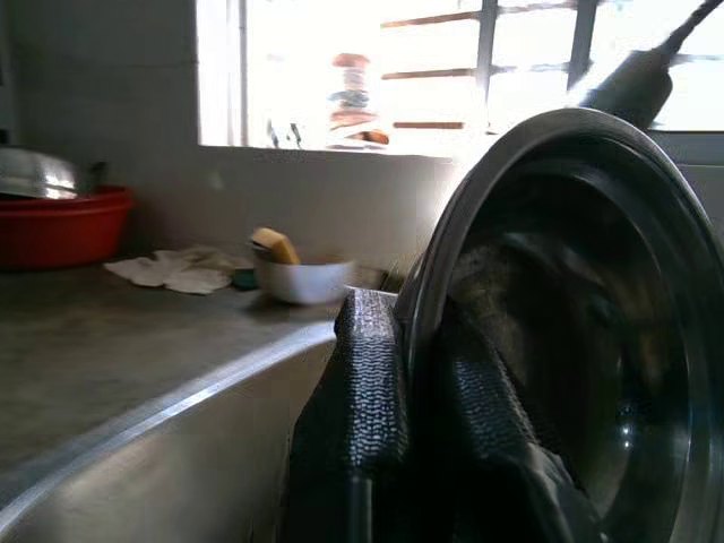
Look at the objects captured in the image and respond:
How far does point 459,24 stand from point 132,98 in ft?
2.006

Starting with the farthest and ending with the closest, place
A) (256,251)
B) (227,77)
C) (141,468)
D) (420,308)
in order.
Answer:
(227,77), (256,251), (141,468), (420,308)

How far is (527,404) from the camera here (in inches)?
2.50

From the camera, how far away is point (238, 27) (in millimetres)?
826

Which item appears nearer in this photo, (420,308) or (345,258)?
(420,308)

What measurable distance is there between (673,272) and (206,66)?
2.676 feet

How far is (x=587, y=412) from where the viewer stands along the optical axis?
16.1 centimetres

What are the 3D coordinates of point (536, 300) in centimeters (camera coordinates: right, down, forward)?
(6.0, 1.2, 15.8)

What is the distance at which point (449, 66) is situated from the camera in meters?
0.783

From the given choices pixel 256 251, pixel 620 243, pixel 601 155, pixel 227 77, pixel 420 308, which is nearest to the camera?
pixel 420 308

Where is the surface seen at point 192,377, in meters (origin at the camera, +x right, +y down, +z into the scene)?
(-0.143, 0.095, 0.388)

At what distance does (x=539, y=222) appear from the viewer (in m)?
0.149

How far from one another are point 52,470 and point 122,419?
0.185 feet

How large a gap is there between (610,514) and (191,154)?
2.698 ft

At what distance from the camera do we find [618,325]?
161 millimetres

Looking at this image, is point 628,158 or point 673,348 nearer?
point 628,158

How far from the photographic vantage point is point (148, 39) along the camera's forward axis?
0.830 m

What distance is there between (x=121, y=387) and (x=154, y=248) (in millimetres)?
562

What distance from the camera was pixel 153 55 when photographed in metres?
0.831

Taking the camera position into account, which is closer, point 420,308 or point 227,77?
point 420,308

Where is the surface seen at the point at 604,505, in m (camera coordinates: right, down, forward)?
(0.080, 0.079, 0.151)

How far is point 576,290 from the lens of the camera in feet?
0.527

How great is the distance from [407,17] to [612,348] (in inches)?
31.60
